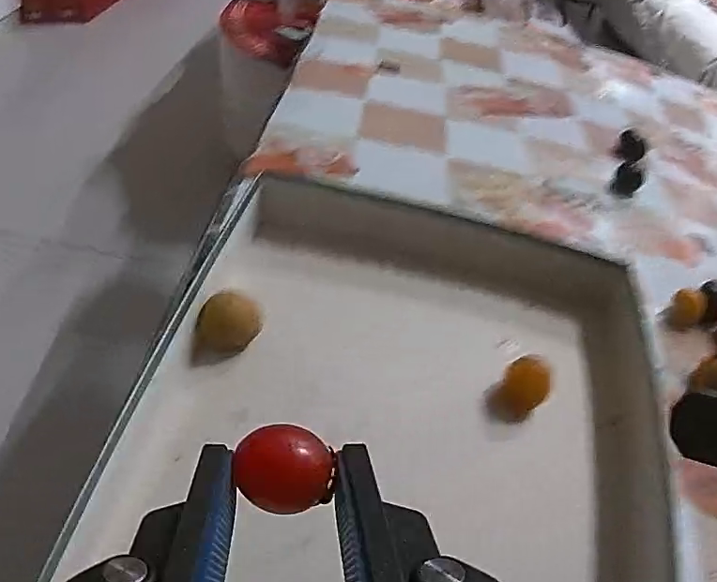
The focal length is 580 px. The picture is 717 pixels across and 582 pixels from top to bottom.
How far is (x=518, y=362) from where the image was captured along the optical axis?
25.2 cm

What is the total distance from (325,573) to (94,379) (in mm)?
802

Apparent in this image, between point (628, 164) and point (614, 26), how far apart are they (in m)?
2.37

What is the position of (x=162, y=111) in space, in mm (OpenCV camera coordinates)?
(-521, -494, 1458)

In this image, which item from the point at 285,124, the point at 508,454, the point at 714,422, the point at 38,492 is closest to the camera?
the point at 714,422

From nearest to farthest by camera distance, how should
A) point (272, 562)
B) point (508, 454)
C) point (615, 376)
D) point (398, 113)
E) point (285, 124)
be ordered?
point (272, 562) < point (508, 454) < point (615, 376) < point (285, 124) < point (398, 113)

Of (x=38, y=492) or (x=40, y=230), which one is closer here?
(x=38, y=492)

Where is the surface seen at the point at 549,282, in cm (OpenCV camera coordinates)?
(10.8, -0.5, 31.4)

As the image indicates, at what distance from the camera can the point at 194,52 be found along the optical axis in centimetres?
174.9

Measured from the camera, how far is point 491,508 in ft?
0.71

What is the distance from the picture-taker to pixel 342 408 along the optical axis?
0.795 ft

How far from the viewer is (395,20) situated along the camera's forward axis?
0.60 meters

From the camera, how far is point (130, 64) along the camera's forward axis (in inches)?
64.90

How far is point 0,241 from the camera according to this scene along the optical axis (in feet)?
3.41

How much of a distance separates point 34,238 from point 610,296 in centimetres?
111.0

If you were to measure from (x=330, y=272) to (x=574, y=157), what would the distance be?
264 millimetres

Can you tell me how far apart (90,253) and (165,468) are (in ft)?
3.19

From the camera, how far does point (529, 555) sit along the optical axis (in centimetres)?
20.4

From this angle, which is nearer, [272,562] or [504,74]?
[272,562]

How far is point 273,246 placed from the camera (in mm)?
308

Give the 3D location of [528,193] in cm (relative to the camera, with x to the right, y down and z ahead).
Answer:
(12.1, -6.9, 39.4)

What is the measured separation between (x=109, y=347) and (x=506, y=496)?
0.85 meters

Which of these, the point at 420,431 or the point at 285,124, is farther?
the point at 285,124
